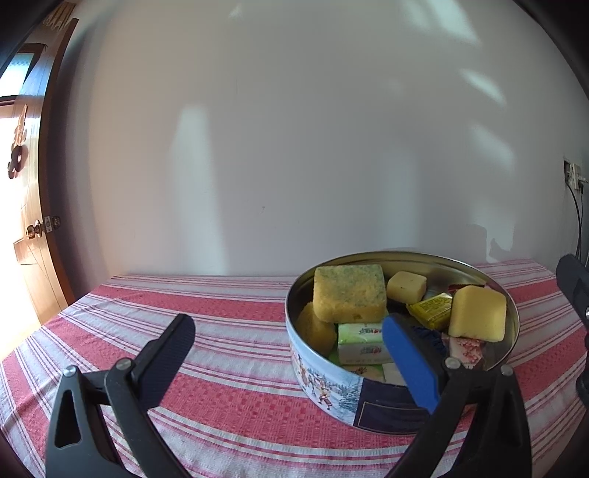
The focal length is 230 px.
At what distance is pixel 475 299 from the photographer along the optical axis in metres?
0.16

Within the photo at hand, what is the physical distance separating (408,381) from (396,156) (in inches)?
14.07

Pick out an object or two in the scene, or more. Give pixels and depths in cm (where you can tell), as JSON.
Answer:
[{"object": "green-white packet", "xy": [363, 342], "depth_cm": 15.4}, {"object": "yellow packet", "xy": [431, 307], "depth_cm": 22.9}, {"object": "wooden door", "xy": [26, 206]}, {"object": "round cookie tin", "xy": [328, 386], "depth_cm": 13.4}, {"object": "small pale block", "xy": [407, 287], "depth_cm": 26.2}, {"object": "plain yellow sponge", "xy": [477, 313], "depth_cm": 15.3}]

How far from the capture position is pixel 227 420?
0.15 m

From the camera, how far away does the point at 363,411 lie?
0.377 ft

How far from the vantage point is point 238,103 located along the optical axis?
0.34m

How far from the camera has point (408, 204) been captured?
1.137 feet

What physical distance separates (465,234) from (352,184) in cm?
25.0

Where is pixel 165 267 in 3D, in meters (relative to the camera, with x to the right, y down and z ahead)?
(-0.290, 0.038, 0.483)

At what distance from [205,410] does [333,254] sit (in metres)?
0.32

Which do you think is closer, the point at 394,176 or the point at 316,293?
the point at 316,293

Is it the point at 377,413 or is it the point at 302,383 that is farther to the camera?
the point at 302,383

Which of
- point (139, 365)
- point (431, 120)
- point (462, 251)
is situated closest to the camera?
point (139, 365)

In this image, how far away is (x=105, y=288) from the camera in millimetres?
415

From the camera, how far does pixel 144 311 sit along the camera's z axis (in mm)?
320

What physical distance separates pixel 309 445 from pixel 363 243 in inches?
12.95

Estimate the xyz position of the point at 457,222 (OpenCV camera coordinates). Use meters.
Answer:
(0.319, -0.056, 0.335)

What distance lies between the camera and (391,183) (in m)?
0.34
